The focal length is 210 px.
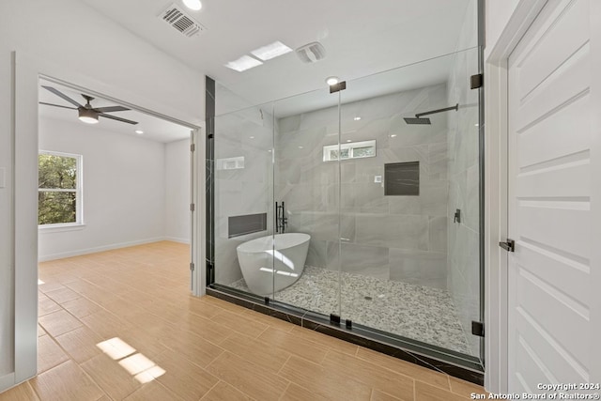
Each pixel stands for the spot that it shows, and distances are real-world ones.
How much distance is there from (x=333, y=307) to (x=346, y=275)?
79cm

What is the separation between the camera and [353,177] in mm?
3012

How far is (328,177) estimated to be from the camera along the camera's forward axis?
3.17m

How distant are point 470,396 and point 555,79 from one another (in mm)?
1661

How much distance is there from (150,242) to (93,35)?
4910mm

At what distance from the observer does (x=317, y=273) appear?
3096mm

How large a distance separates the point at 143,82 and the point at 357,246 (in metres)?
3.08

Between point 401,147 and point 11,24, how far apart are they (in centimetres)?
340

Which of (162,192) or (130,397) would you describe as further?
(162,192)

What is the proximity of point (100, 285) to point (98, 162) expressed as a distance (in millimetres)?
3087

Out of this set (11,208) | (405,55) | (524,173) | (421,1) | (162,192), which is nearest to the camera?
(524,173)

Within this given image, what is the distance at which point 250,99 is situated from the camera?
3168 millimetres

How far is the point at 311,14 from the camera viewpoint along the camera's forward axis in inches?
69.4

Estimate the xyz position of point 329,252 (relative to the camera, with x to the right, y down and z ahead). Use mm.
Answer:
(435, 784, 3199)

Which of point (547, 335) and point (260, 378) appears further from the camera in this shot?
point (260, 378)

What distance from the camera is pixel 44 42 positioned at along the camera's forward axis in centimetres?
145

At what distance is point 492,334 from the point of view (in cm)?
123

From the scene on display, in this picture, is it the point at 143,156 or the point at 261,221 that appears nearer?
the point at 261,221

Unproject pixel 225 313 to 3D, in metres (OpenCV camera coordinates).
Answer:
(-0.76, 1.15, 2.14)

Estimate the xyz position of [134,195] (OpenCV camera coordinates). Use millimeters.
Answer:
(-4049, -115, 5148)

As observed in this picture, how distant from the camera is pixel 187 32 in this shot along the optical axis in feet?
6.36

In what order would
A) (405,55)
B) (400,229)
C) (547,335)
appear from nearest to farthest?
(547,335) < (405,55) < (400,229)

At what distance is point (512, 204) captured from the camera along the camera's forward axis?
1.15 m
